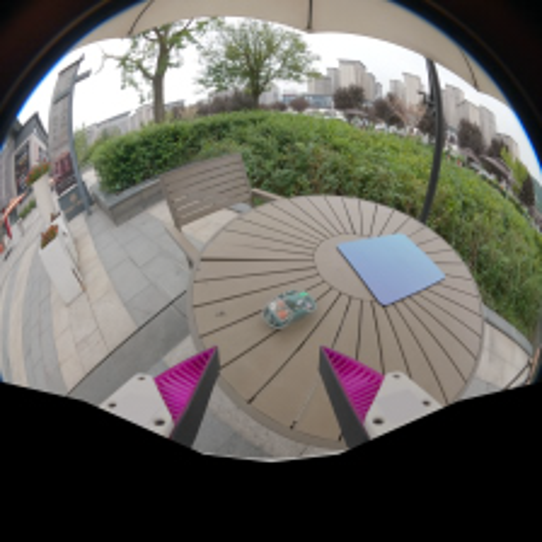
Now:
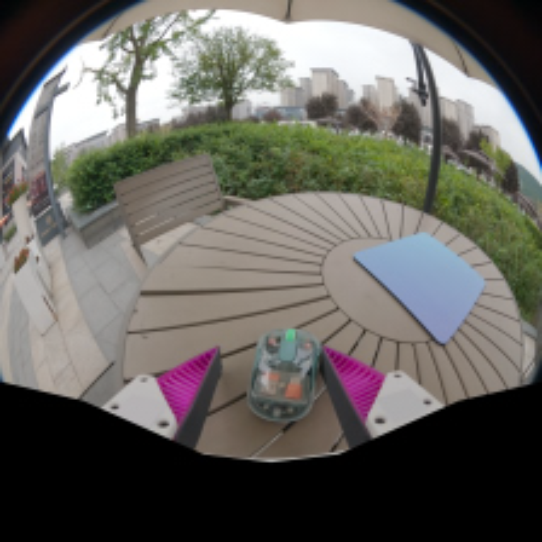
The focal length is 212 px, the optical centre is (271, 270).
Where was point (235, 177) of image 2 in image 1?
[261, 167]
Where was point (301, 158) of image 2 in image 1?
[322, 154]
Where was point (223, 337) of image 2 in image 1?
[253, 284]
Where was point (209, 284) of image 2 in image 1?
[245, 256]
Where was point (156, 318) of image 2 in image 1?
[212, 274]
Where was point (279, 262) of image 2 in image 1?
[288, 246]
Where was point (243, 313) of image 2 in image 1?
[264, 273]
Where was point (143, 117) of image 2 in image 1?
[169, 99]
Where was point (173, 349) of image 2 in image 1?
[224, 289]
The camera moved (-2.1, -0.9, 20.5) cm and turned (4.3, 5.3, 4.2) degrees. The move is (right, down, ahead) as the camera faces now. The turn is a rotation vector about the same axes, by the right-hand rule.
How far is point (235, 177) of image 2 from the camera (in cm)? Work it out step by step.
Same point in image 1: (261, 167)
Lens distortion: too large to triangulate
Depth by eye: about 214.1 cm
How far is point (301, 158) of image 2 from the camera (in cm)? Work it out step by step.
Same point in image 1: (322, 154)
Lens distortion: too large to triangulate
Depth by eye: about 173.1 cm
